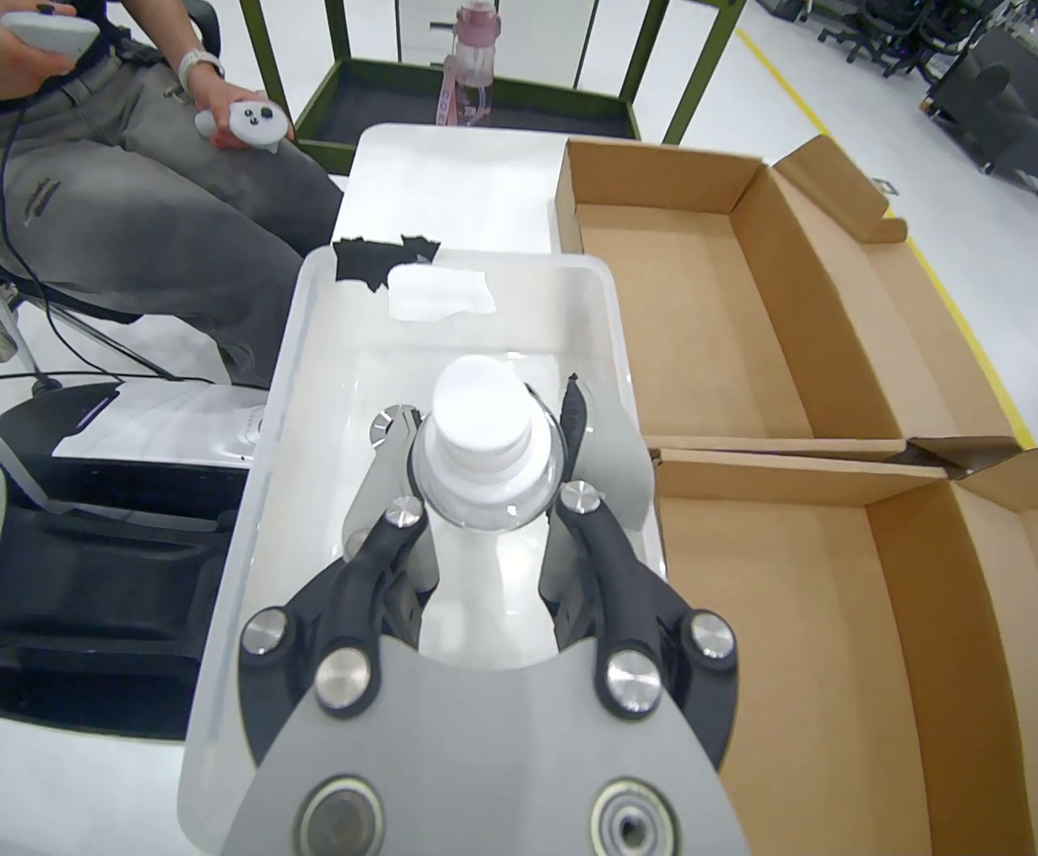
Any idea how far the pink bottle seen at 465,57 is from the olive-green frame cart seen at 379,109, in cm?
around 24 cm
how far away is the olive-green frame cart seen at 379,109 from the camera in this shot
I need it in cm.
around 80 cm
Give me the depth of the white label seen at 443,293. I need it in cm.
around 27 cm
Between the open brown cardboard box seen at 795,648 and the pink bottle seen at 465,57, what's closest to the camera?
the open brown cardboard box
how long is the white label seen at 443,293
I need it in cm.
around 7 cm
